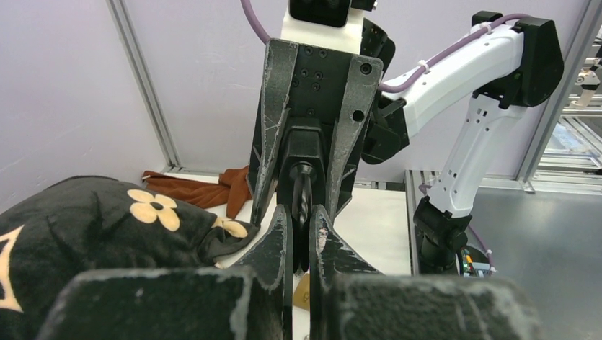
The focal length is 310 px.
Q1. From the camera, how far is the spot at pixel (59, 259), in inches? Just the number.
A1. 17.2

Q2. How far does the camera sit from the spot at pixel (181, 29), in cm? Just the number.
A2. 77.0

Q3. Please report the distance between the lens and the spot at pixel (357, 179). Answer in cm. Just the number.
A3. 88.2

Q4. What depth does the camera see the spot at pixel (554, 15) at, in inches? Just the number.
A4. 23.0

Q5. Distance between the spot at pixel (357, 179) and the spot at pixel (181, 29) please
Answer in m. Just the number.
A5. 0.599

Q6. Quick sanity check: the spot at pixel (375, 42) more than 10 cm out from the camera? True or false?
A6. True.

